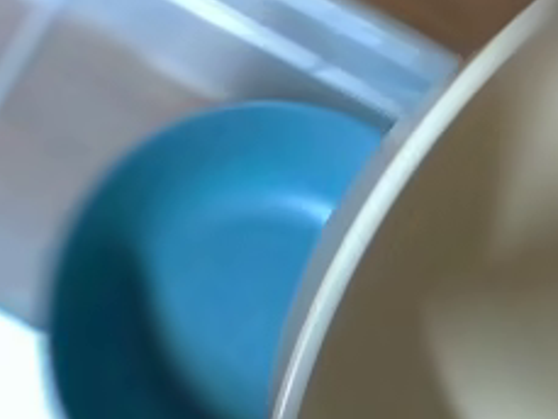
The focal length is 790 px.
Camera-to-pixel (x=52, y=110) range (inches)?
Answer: Looks like 15.0 inches.
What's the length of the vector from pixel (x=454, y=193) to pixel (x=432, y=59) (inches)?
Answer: Approximately 11.2 inches.
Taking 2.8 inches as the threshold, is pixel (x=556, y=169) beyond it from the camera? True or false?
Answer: True
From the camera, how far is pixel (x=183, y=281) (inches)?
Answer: Looks like 14.3 inches.
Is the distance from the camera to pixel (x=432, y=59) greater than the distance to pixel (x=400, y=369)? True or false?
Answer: True
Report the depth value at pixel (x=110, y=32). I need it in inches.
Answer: The depth is 15.3 inches.
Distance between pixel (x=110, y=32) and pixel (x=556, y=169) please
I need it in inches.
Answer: approx 11.9 inches
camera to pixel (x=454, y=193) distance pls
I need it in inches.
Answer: 4.9 inches.
